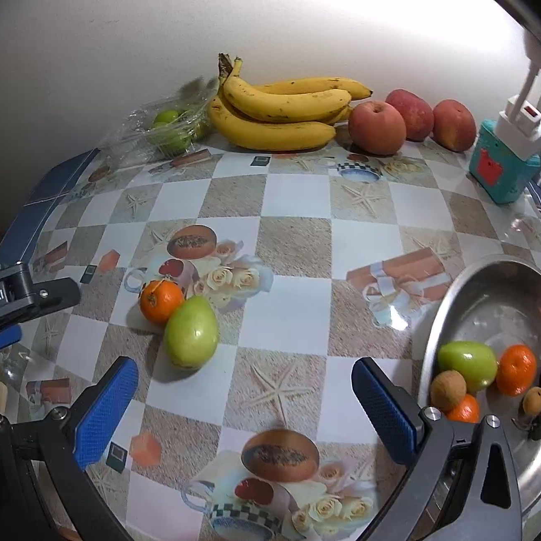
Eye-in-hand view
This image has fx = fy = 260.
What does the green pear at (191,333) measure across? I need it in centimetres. The true width of the green pear at (191,333) is 4.1 centimetres.
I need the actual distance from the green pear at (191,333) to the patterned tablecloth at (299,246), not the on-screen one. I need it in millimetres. A straight line from the green pear at (191,333) to the patterned tablecloth at (299,246) would be 118 millimetres long.
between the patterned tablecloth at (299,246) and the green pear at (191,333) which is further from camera Of the patterned tablecloth at (299,246) and the green pear at (191,333), the one farther from the camera is the patterned tablecloth.
